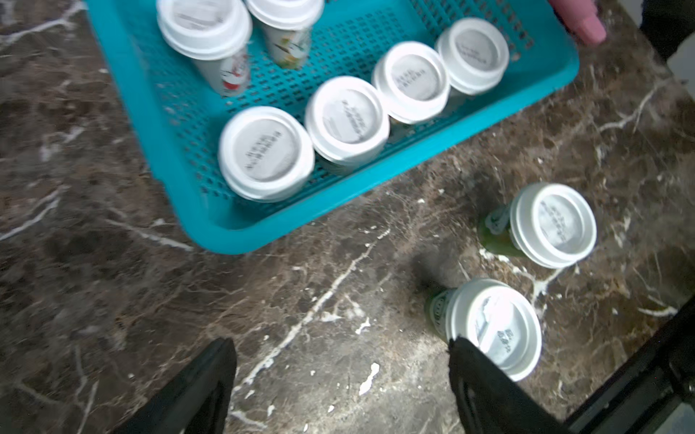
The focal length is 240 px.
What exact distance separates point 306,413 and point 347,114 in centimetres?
25.5

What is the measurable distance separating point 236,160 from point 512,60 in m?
0.289

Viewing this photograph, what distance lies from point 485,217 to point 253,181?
0.251m

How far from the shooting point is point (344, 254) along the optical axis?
0.258 metres

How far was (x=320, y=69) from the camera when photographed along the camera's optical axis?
29.8cm

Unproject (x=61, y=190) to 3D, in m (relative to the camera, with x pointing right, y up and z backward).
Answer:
(-0.268, 0.018, -0.233)

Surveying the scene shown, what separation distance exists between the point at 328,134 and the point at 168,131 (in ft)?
0.352

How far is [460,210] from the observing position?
11.30 inches

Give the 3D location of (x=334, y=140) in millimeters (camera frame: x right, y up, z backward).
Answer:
(-5, 52, -192)

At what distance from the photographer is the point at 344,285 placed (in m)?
0.251

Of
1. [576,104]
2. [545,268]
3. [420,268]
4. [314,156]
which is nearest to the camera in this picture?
[314,156]

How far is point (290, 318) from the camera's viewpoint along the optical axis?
0.237 meters

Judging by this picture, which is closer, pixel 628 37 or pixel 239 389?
pixel 239 389

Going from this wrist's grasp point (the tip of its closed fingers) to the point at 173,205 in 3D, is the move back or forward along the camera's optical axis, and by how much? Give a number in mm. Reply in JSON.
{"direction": "forward", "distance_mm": 49}

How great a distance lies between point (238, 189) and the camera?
0.183 m

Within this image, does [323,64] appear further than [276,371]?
Yes

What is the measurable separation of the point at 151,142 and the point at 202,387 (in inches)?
5.49

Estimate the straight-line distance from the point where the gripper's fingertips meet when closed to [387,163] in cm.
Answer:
11.4

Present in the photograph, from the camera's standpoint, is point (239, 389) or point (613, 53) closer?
point (239, 389)

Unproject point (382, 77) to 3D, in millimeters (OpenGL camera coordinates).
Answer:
(36, 109, -214)

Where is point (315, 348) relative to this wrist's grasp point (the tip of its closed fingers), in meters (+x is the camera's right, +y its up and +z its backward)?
(-0.025, -0.074, -0.139)

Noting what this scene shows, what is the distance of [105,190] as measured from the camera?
0.238 m

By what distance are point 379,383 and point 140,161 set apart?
318 millimetres

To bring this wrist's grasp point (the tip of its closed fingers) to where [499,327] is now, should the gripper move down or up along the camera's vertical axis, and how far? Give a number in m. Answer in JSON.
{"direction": "down", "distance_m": 0.036}

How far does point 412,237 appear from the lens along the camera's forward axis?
272mm

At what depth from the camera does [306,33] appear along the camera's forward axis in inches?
9.94

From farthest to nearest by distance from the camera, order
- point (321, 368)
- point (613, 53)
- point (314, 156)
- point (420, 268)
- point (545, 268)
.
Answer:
point (613, 53) > point (545, 268) > point (420, 268) > point (321, 368) > point (314, 156)
